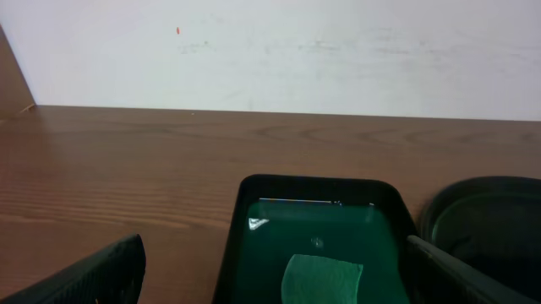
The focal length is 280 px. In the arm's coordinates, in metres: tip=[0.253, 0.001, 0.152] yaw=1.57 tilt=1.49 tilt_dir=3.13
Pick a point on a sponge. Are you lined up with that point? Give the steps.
Sponge: at (319, 281)
Where the gripper would land if lowered straight down: below the image
Gap right in the image ~ 0.046 m
Gap up in the image ~ 0.079 m
Image right, in the arm's axes = (cos(yaw), sin(yaw)) = (cos(1.57), sin(1.57)) = (0.001, 1.000)
Image up, in the arm's axes = (-sin(yaw), cos(yaw)) = (-1.000, 0.001)
Move = gap right * image right + gap up * image up = 0.046 * (0.001, 1.000) + 0.079 * (-1.000, 0.001) = (-0.079, 0.046) m
Target = tip + move = (0.253, 0.001) + (-0.079, 0.046) = (0.174, 0.047) m
Distance to move = sqrt((-0.079)**2 + 0.046**2) = 0.091 m
Lined up (within 0.02 m)? 0.091 >= 0.02, so no
